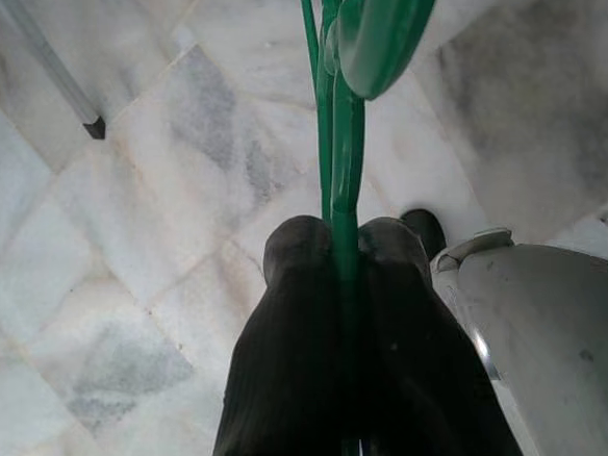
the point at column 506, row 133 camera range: 0.568 metres.
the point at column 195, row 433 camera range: 0.711 metres.
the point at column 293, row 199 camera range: 0.633 metres.
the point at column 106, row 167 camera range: 0.689 metres.
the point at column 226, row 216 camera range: 0.659 metres.
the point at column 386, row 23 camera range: 0.061 metres.
